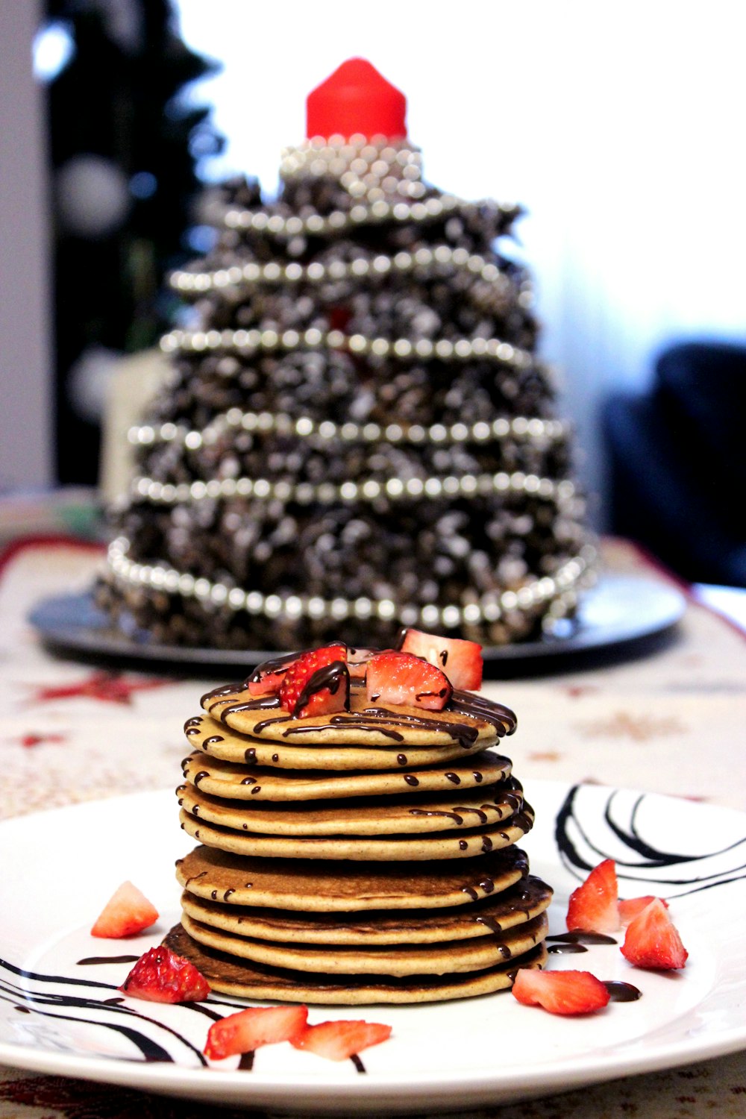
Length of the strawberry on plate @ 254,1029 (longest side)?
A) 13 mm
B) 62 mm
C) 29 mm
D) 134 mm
C
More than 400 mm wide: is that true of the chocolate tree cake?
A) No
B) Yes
A
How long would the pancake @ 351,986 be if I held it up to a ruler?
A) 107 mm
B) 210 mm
A
